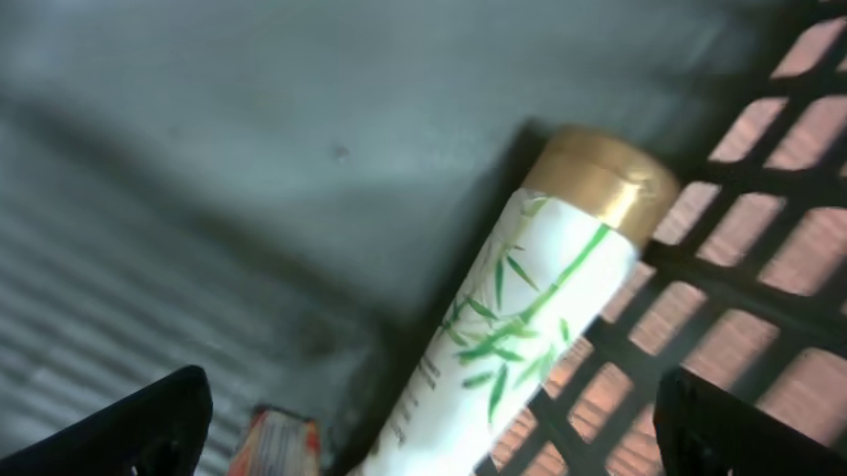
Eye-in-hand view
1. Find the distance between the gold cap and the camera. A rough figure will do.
14 cm
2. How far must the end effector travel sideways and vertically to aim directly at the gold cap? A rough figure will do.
Right 5 cm; up 3 cm
